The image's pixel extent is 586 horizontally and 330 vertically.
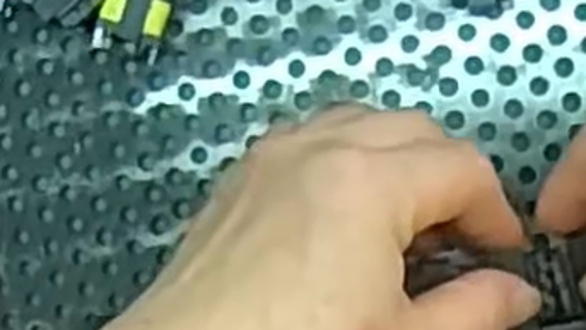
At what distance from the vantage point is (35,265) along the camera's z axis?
38.7 centimetres

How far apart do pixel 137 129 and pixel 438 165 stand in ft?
0.360

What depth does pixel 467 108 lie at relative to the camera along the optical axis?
368 mm

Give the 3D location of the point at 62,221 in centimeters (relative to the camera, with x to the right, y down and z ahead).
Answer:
(-7.2, 1.7, 38.5)

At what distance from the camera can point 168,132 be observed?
0.381 metres

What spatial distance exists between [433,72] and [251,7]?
5.8 centimetres

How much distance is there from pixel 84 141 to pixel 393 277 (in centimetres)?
13.0

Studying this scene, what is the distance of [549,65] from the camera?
1.196ft

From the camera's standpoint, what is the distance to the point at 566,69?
1.195 feet

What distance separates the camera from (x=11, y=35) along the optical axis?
1.261 ft

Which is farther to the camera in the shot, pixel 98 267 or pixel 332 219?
pixel 98 267

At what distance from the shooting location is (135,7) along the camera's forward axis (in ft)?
1.172

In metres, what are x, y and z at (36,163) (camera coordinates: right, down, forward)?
(-0.080, -0.001, 0.386)

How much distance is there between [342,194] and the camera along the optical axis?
29.4 centimetres

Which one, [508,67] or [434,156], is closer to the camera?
[434,156]

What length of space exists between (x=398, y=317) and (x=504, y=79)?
10.1 cm

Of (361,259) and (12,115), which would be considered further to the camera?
(12,115)

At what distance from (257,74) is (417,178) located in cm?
8.7

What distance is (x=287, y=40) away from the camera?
0.374 metres

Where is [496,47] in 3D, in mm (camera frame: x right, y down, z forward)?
(60, -35, 366)

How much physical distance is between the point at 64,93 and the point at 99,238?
0.153ft
